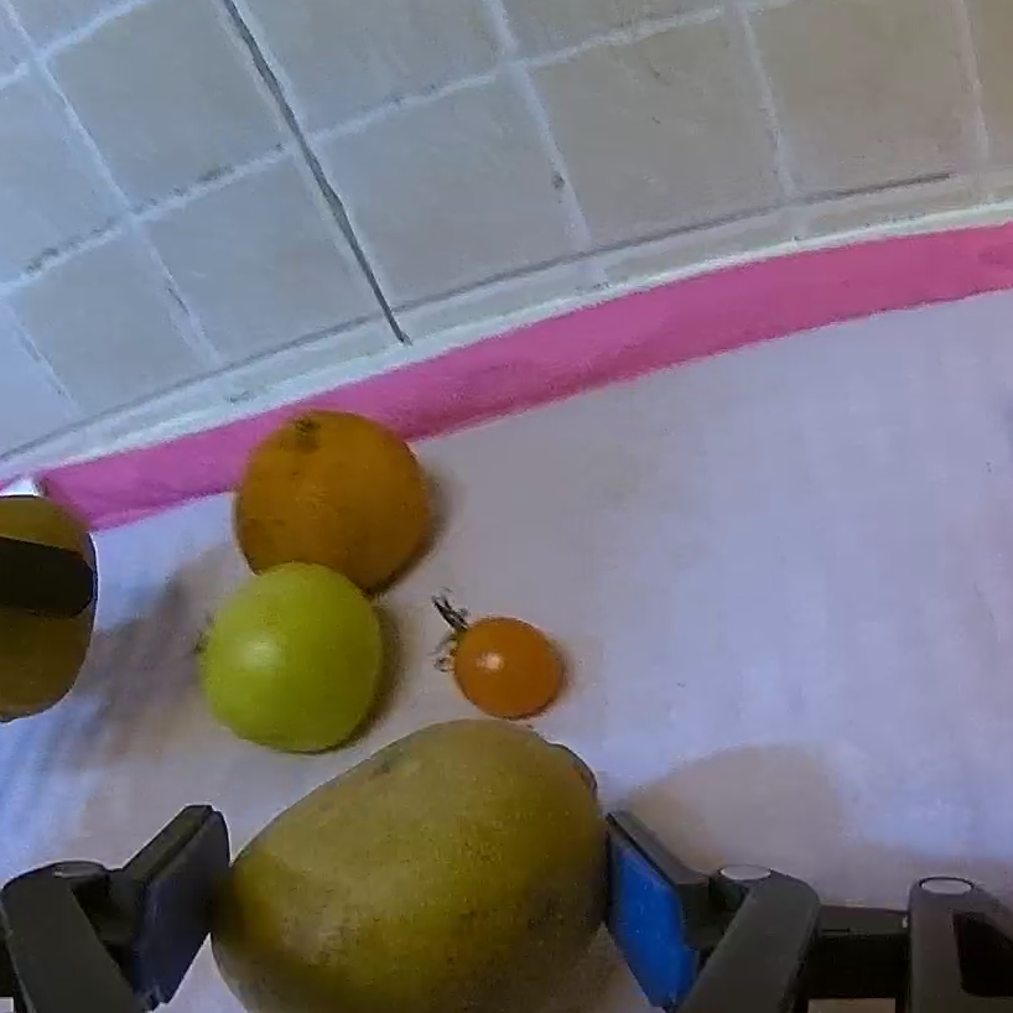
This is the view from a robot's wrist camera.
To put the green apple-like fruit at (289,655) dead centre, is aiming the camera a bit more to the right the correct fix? No
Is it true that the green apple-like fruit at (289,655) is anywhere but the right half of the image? Yes
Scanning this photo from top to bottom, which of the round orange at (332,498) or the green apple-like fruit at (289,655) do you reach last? The green apple-like fruit
